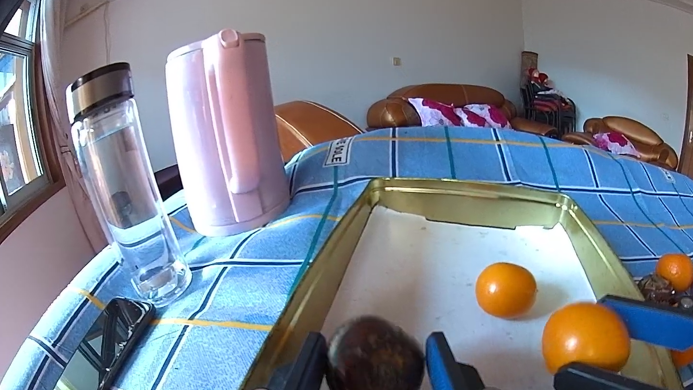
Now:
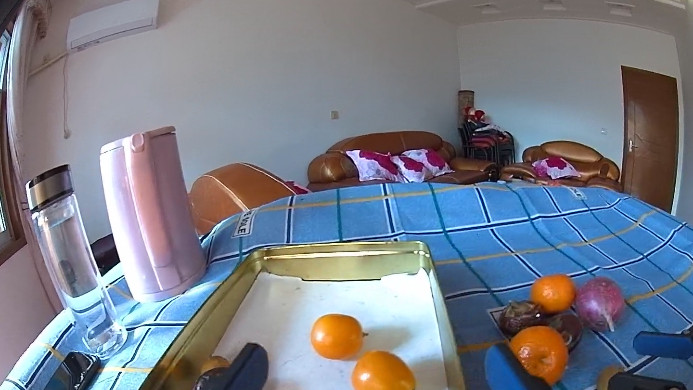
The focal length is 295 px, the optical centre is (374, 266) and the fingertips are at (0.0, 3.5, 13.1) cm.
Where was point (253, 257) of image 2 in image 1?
[373, 185]
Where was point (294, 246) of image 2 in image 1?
[418, 179]
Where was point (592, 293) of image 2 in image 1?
out of view
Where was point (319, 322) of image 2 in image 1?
[489, 272]
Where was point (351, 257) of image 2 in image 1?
[487, 199]
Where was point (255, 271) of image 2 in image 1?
[372, 204]
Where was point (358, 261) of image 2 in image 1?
[493, 205]
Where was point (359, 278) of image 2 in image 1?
[491, 225]
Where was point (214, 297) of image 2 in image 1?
[338, 231]
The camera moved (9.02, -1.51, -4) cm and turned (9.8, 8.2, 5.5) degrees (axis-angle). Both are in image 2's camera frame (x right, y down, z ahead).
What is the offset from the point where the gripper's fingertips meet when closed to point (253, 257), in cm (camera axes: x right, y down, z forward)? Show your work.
Same point in image 1: (373, 185)
Lens distortion: too large to triangulate
Estimated depth ≈ 30.8 cm
Right of the camera ≈ -13.5 cm
Down from the camera ≈ -1.0 cm
From the fingertips = (right, down, depth) - fingertips = (-13.5, -1.0, 30.8) - (0.0, 3.5, 13.1) = (-13.5, -4.5, 17.7) cm
Between the fingers? no
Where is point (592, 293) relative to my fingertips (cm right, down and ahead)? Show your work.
Same point in image 1: out of view, so can't triangulate
Estimated depth ≈ 20.9 cm
Right of the camera ≈ 19.4 cm
Down from the camera ≈ 2.4 cm
From the fingertips = (right, down, depth) - fingertips = (19.4, 2.4, 20.9) - (0.0, 3.5, 13.1) = (19.4, -1.1, 7.8) cm
Between the fingers? no
